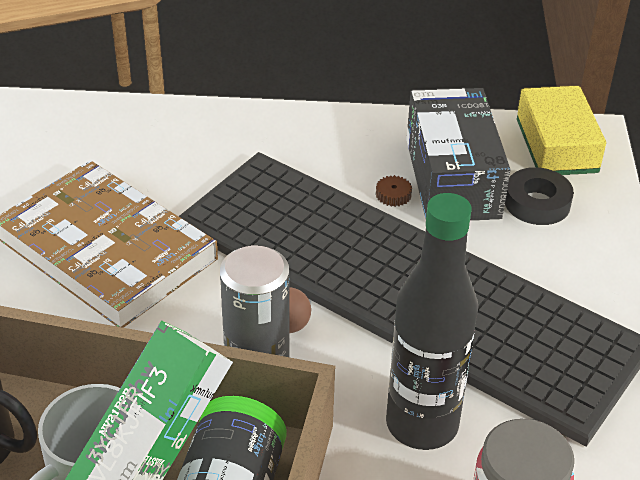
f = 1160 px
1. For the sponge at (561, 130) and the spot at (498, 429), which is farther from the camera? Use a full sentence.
Ranking the sponge at (561, 130) and the spot at (498, 429) by depth, the farther comes out as the sponge at (561, 130).
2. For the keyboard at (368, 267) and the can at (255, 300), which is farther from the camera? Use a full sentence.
Ranking the keyboard at (368, 267) and the can at (255, 300) by depth, the farther comes out as the keyboard.
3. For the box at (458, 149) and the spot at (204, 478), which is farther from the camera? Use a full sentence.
Ranking the box at (458, 149) and the spot at (204, 478) by depth, the farther comes out as the box at (458, 149).
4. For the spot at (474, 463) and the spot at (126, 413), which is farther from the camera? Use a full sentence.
Ranking the spot at (474, 463) and the spot at (126, 413) by depth, the farther comes out as the spot at (474, 463).
